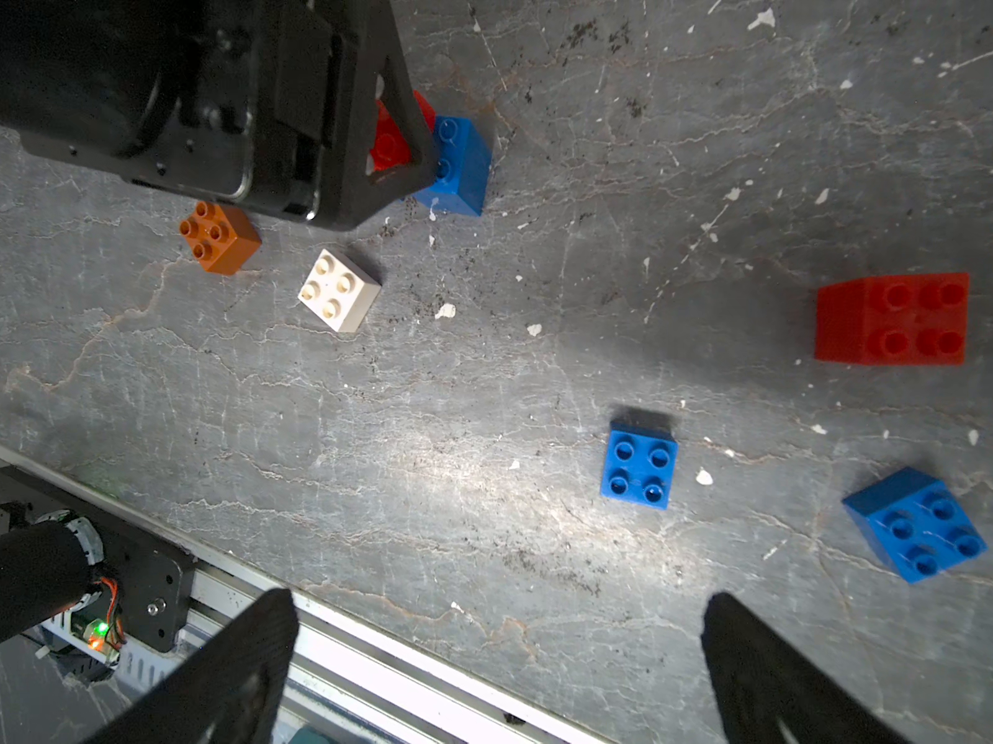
(1) Which gripper-frame move puts the fingers right at the orange-brown brick at (218, 230)?
Solution: left by 0.172m; up by 0.048m; forward by 0.192m
(2) Which gripper-frame move puts the fingers right at the white brick at (337, 292)?
Solution: left by 0.093m; up by 0.022m; forward by 0.159m
(3) how far from the small blue brick at (908, 515) are the gripper tips right now
Solution: 0.190m
